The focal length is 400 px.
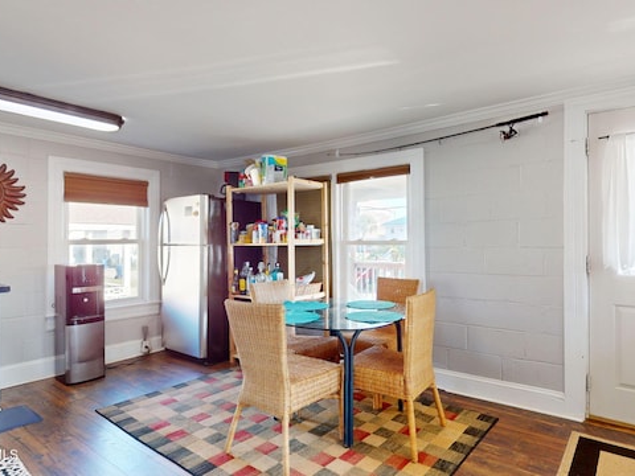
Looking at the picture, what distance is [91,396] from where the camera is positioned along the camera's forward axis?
341cm

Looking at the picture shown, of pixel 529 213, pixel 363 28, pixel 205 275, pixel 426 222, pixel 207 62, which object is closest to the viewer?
pixel 363 28

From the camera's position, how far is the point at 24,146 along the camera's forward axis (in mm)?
3805

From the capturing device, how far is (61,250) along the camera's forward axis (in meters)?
4.03

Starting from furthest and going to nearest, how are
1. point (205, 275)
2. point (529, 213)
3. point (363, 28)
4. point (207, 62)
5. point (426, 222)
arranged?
point (205, 275)
point (426, 222)
point (529, 213)
point (207, 62)
point (363, 28)

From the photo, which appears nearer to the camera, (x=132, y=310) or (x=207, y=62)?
(x=207, y=62)

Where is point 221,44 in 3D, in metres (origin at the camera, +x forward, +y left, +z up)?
(2.14, 0.50, 1.01)

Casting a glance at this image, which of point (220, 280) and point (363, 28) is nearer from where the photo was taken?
point (363, 28)

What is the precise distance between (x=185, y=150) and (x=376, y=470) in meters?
3.78

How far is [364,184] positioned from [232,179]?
5.04ft

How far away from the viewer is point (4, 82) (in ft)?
8.85

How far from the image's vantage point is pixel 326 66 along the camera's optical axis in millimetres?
2386

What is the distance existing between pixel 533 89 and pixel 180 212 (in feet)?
11.5

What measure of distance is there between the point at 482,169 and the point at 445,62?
112 cm

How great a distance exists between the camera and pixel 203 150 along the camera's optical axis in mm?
4627

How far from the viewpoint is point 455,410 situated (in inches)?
115

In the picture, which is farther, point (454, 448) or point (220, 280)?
point (220, 280)

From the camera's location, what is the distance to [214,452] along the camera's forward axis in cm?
243

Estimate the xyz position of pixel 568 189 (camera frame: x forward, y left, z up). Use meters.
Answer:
(2.75, -1.77, 0.34)

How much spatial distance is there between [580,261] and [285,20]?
8.02ft

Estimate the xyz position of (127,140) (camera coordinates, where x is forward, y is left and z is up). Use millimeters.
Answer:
(4210, 1912, 984)

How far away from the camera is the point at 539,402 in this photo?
287cm

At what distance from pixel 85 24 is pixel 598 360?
3621 millimetres
